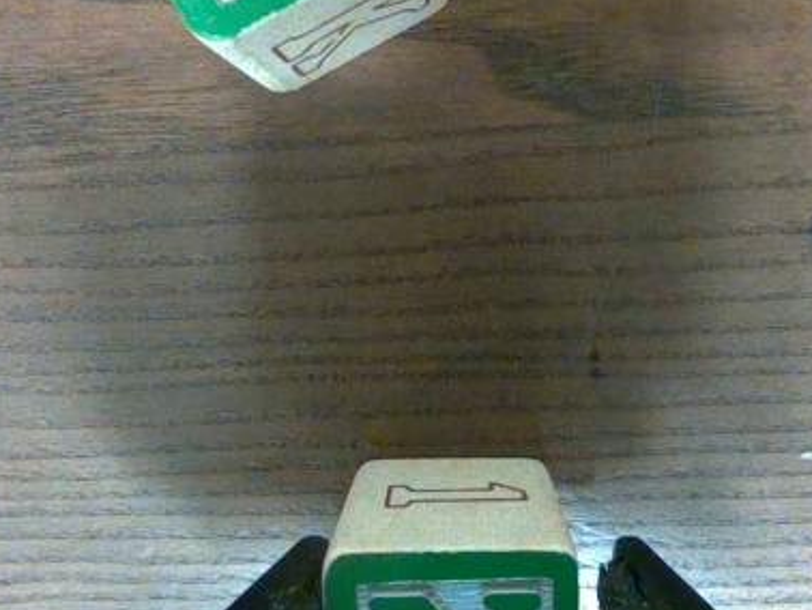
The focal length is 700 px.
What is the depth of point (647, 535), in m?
0.11
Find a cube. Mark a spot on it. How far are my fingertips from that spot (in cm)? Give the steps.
Where the fingertips would meet: at (455, 578), depth ~ 9.5 cm
Cube: at (450, 563), depth ~ 7.5 cm
Ahead = object depth - fingertip depth = 7.5 - 9.5 = -2.0 cm
Right of the fingertips ~ 0.0 cm
Down from the fingertips ~ -0.9 cm
Distance = sqrt(ahead**2 + right**2 + down**2) = sqrt((-2.0)**2 + 0.0**2 + (-0.9)**2) = 2.2 cm
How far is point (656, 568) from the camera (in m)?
0.08
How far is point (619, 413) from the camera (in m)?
0.11
